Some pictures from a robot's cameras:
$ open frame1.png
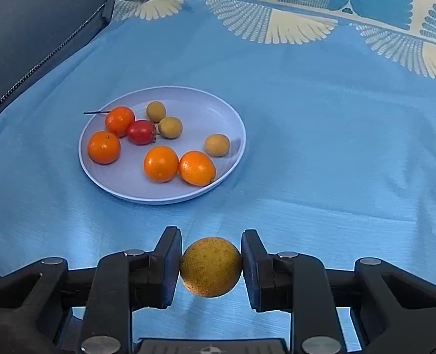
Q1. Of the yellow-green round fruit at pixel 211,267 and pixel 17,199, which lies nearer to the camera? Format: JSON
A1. {"answer": "yellow-green round fruit at pixel 211,267"}

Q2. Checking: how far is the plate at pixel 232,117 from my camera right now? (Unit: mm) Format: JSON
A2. {"answer_mm": 457}

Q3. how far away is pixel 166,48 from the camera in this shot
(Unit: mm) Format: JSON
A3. {"answer_mm": 595}

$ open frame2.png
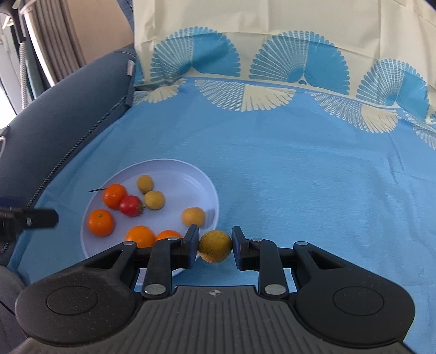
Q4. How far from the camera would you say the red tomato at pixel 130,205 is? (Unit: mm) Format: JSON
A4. {"answer_mm": 258}

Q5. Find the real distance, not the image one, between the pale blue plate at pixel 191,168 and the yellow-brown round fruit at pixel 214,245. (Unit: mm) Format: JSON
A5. {"answer_mm": 182}

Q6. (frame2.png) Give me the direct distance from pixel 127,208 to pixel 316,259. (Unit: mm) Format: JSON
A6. {"answer_mm": 243}

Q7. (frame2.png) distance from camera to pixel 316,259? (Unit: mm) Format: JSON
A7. {"answer_mm": 78}

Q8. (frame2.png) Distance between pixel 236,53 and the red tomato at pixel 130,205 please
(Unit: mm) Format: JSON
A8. {"answer_mm": 439}

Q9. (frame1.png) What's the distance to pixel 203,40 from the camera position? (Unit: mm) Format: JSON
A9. {"answer_mm": 608}

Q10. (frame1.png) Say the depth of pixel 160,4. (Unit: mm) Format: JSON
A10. {"answer_mm": 688}

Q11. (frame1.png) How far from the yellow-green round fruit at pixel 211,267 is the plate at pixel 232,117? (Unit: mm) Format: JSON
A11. {"answer_mm": 348}

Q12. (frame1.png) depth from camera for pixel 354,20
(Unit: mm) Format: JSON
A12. {"answer_mm": 648}

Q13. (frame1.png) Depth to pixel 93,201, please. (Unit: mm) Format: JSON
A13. {"answer_mm": 385}

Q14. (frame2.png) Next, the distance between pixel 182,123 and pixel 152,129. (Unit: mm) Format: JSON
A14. {"answer_mm": 66}

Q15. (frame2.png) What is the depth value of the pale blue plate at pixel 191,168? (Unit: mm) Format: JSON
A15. {"answer_mm": 292}

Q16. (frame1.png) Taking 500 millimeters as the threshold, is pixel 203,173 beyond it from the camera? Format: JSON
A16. {"answer": false}

